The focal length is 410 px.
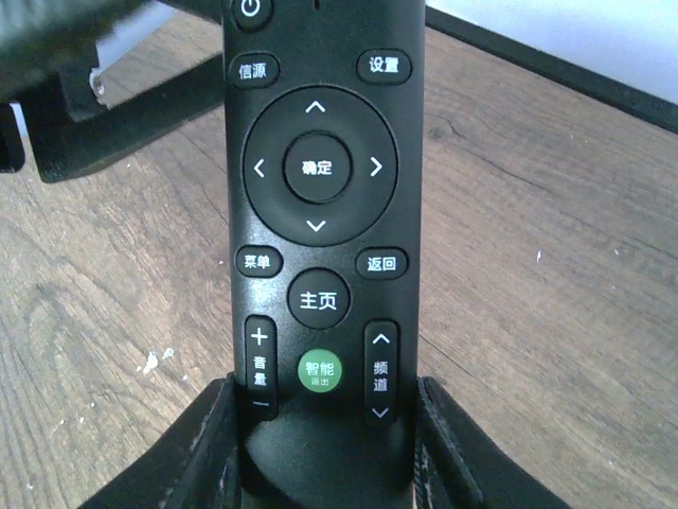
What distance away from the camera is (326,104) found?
76mm

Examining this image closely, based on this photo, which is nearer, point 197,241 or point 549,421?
point 549,421

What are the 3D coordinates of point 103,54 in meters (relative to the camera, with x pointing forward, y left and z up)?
(0.499, 0.285, 0.244)

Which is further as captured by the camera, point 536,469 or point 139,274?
point 139,274

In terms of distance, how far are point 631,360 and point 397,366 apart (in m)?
0.221

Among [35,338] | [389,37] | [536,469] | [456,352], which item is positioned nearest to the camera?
[389,37]

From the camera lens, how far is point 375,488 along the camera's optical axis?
80mm

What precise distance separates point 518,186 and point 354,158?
255 millimetres

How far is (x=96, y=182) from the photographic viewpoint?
1.324 feet

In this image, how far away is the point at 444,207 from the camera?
30.2cm

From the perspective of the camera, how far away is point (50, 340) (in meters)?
0.336

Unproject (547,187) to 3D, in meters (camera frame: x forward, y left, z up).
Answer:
(0.290, -0.148, 0.047)

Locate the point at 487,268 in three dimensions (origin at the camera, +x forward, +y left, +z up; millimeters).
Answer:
(275, -101, -10)

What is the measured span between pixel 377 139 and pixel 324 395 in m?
0.050

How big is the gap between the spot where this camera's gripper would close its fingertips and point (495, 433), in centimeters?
17.8

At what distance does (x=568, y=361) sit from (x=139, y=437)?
283mm

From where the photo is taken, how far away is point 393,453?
0.218 ft

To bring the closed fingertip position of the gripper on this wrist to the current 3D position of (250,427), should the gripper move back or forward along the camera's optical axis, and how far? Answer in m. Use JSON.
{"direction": "back", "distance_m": 0.026}

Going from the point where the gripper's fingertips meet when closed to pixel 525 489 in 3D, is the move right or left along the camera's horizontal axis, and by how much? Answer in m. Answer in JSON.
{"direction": "right", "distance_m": 0.023}

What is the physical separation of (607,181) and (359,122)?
275 mm

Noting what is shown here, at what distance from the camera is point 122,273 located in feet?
1.141

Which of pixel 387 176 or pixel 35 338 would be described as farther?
pixel 35 338

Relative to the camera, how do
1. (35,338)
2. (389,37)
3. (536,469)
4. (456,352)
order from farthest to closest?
1. (35,338)
2. (456,352)
3. (536,469)
4. (389,37)

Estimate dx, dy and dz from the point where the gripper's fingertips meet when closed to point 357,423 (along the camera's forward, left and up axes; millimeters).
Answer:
(-15, -2, 2)

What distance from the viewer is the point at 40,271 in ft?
1.217

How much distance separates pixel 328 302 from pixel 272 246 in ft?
0.050

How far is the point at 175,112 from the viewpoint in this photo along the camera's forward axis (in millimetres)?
104
